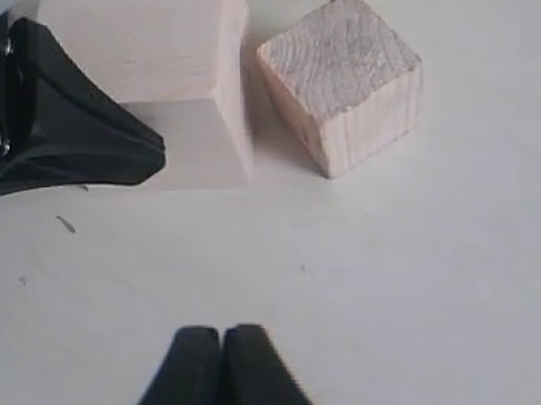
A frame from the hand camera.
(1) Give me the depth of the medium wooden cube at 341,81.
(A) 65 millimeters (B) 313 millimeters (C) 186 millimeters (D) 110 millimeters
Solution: (B)
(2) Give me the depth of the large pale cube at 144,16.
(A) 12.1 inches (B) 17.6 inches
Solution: (A)
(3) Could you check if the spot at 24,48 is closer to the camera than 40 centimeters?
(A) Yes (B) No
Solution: (A)
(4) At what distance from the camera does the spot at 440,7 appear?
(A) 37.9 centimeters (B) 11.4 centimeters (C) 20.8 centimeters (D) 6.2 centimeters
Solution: (A)
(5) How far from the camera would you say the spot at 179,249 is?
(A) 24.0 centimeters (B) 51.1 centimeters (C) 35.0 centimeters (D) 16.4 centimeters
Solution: (C)
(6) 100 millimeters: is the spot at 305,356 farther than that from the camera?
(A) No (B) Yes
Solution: (B)
